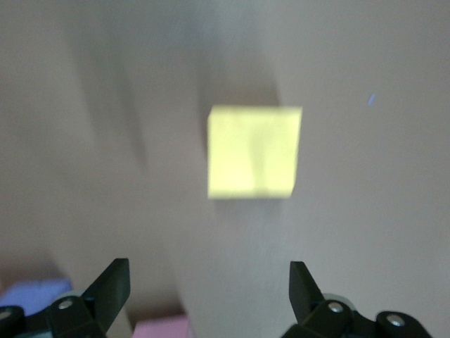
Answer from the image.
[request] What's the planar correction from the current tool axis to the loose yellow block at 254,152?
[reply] Right 0.030m / up 0.073m
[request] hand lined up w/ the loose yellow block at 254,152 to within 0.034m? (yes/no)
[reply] No
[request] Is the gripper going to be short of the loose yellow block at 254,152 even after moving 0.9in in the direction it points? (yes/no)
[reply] Yes
